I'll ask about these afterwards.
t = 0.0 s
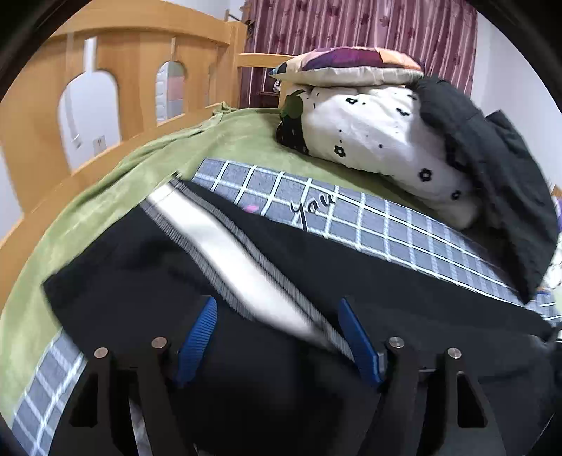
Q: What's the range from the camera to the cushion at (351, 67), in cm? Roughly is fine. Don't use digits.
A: twenty-nine centimetres
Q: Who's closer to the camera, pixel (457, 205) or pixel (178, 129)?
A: pixel (457, 205)
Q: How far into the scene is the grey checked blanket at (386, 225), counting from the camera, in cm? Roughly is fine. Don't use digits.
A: twenty-eight centimetres
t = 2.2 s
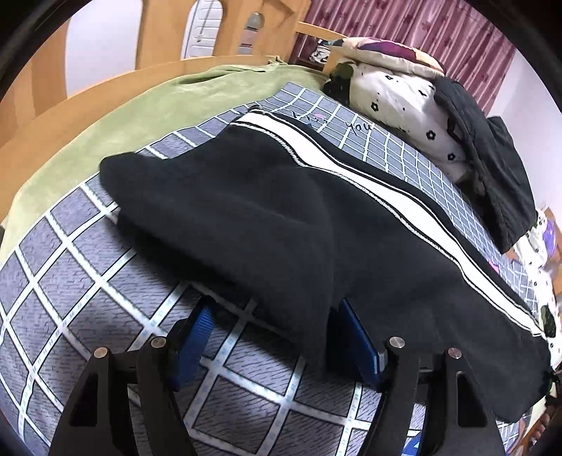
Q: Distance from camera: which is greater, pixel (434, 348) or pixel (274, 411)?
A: pixel (434, 348)
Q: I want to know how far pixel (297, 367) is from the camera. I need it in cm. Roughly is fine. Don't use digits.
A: eleven centimetres
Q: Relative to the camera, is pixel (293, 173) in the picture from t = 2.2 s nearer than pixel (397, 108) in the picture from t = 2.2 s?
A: yes
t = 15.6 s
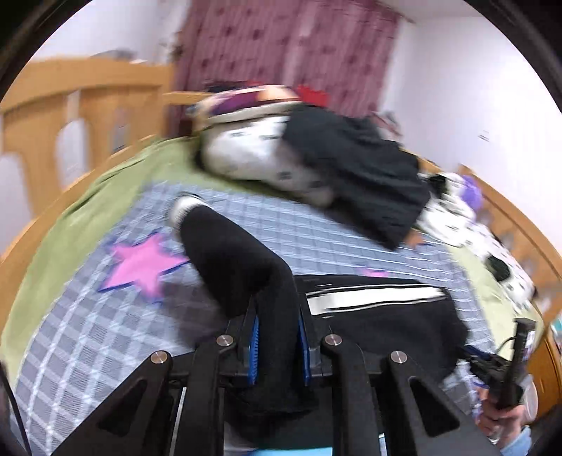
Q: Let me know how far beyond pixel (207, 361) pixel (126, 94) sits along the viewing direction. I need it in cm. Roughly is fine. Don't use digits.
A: thirty-nine centimetres
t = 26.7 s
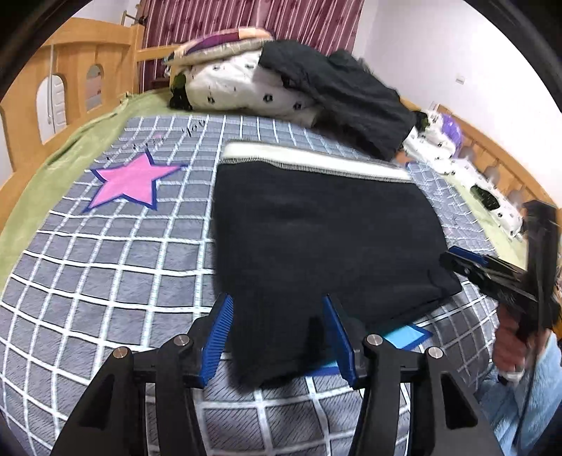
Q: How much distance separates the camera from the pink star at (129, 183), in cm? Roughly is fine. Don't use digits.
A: twenty-six centimetres
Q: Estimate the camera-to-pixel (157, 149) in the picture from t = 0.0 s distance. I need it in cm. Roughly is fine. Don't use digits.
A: thirty-eight centimetres
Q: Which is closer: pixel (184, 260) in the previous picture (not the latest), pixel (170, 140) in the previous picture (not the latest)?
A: pixel (184, 260) in the previous picture (not the latest)
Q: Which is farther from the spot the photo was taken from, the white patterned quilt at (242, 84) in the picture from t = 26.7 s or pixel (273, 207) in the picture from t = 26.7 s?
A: the white patterned quilt at (242, 84) in the picture from t = 26.7 s
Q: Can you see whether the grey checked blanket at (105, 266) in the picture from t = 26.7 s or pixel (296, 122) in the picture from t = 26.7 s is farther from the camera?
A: pixel (296, 122) in the picture from t = 26.7 s
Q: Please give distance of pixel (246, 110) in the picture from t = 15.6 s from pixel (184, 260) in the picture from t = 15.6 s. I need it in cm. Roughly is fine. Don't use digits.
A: forty-eight centimetres
